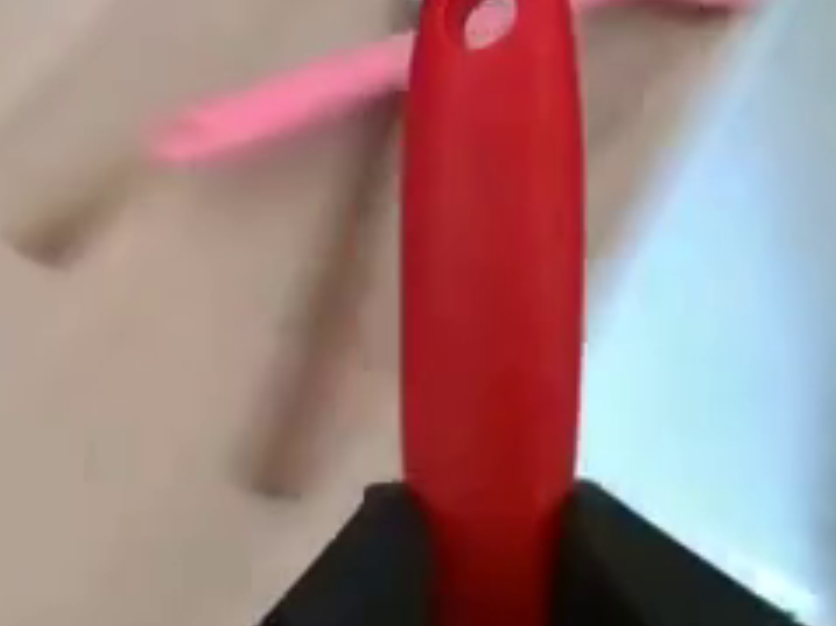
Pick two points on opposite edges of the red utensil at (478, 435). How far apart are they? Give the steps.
True size ~ 1.5 cm
Endpoints: (404, 435), (575, 435)
Size in pixels = 575 - 404 = 171 px
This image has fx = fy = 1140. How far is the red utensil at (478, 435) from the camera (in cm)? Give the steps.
Distance = focal length * true size / size in pixels = 1140 * 1.5 / 171 = 10.0 cm
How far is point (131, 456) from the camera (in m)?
0.292
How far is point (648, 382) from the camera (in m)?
0.285
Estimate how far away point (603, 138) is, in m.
0.309
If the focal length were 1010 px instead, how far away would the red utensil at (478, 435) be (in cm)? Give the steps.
Distance = focal length * true size / size in pixels = 1010 * 1.5 / 171 = 8.9 cm
